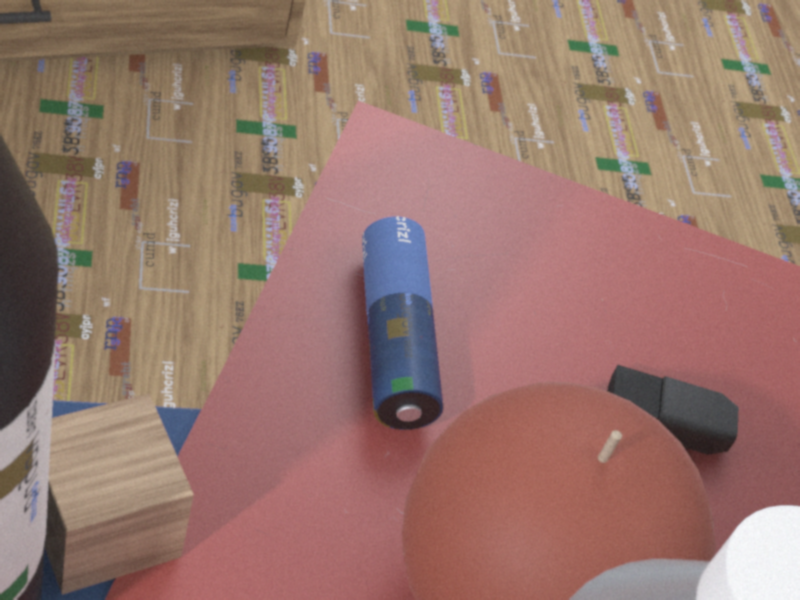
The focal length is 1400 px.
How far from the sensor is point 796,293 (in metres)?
0.50

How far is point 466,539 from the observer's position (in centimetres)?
33.7

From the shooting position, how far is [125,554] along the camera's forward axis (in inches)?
14.41

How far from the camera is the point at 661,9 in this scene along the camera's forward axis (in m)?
1.72

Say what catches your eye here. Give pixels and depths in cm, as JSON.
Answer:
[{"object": "block", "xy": [113, 494], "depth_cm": 35.2}]

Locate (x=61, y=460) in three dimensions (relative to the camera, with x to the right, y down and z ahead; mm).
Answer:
(-86, 41, 355)

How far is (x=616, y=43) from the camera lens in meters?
1.66

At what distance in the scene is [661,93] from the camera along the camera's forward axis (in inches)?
63.53

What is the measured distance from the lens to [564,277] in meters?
0.48

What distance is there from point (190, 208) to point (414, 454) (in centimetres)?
95.1

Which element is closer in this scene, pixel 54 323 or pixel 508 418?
pixel 54 323

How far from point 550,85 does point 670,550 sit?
128.3cm

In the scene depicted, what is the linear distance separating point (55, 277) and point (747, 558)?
0.438 ft

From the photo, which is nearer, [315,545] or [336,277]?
[315,545]

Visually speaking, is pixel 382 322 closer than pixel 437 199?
Yes

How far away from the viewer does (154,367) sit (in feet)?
3.98

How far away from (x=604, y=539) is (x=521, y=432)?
34 mm

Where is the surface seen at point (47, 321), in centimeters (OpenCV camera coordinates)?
(-6.6, 0.4, 26.0)
